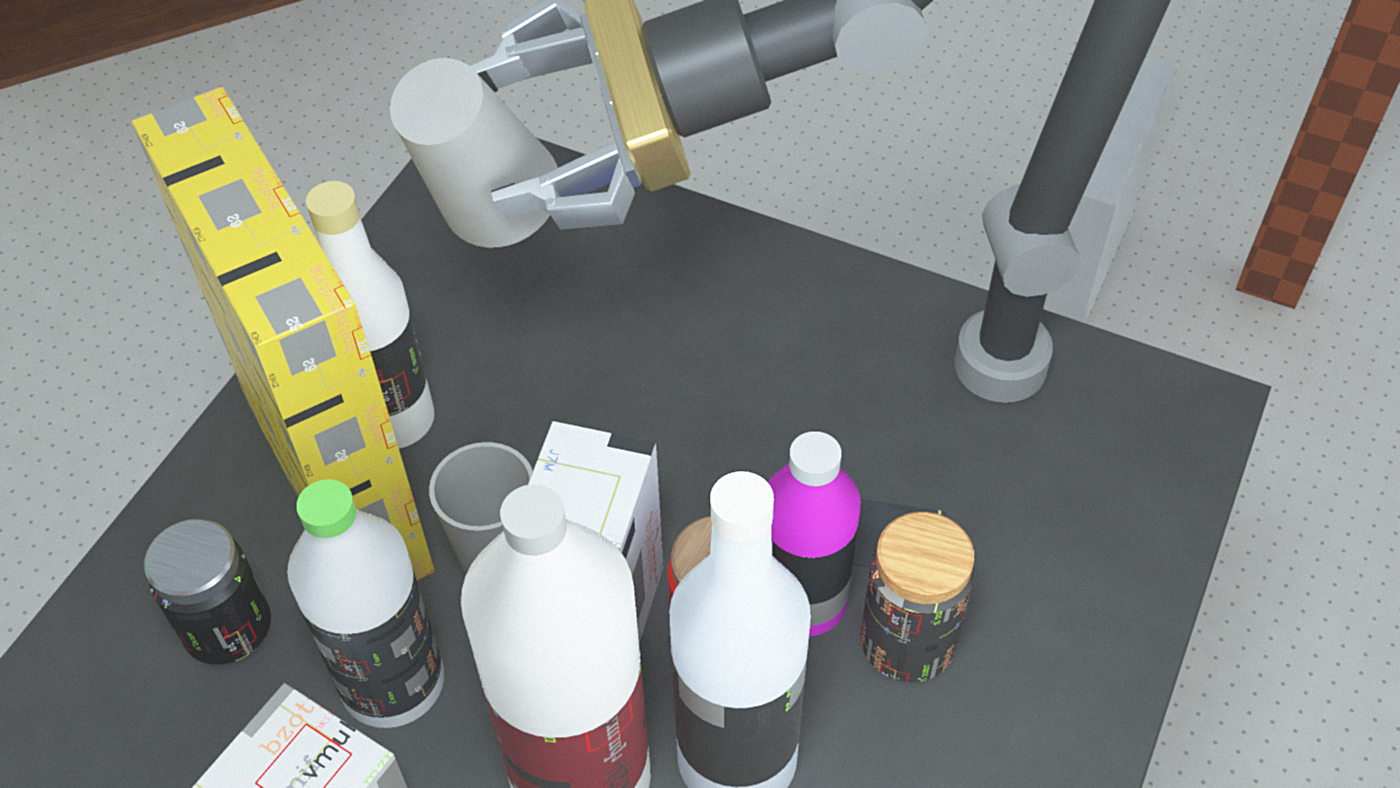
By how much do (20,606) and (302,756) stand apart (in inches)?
55.49

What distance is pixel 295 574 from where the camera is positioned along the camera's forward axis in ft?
2.902

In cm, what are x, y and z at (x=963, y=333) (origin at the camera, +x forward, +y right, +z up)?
(114.6, 19.5, 4.5)

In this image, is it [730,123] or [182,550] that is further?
[730,123]

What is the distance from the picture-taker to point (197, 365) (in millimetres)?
2376

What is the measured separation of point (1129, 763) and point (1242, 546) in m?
1.279

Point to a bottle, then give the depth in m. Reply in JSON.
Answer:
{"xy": [558, 649], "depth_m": 0.762}

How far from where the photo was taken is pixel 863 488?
1.106 metres

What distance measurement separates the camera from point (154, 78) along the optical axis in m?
2.765

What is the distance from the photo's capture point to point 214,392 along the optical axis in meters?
2.345

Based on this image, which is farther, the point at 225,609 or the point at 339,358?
the point at 225,609

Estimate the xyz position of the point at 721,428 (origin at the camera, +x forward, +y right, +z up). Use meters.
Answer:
(1.138, 0.016, -0.025)

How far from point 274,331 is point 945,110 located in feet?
6.657

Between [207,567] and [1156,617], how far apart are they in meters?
0.619

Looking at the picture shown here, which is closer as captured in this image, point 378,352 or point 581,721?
point 581,721

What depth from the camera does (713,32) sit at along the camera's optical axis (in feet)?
2.824

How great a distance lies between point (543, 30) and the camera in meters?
0.927

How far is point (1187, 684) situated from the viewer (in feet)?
6.688
